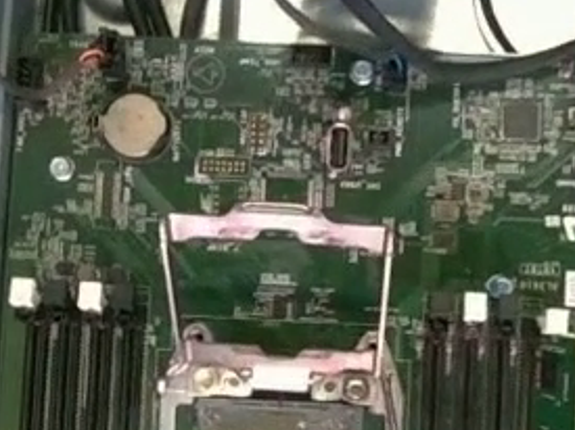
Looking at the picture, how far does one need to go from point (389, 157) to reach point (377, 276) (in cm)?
3.8

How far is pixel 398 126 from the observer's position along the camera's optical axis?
0.871 ft

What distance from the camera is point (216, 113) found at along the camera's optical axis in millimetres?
270

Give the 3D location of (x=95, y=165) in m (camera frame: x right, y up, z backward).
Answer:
(-0.061, 0.016, -0.272)

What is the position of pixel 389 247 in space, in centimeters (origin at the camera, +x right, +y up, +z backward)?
(3.2, -1.0, -25.6)

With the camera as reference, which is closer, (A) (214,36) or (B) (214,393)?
(B) (214,393)

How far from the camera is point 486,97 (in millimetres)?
264

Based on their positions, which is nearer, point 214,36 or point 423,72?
point 423,72

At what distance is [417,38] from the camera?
0.281 metres

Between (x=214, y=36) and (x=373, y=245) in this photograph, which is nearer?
(x=373, y=245)

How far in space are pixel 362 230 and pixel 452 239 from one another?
1.16 inches

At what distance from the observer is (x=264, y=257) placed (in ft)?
0.869

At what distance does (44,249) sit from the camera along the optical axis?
0.887 ft

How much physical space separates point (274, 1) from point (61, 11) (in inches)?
2.86

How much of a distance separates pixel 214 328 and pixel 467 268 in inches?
3.24

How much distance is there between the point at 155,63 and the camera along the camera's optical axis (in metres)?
0.273

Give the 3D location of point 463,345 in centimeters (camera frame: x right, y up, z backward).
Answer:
(5.5, -4.0, -25.3)

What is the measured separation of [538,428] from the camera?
24.2 centimetres

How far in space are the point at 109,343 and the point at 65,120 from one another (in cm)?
7.3

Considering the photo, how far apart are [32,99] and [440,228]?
132 mm

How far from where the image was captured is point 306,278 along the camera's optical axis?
0.263 m
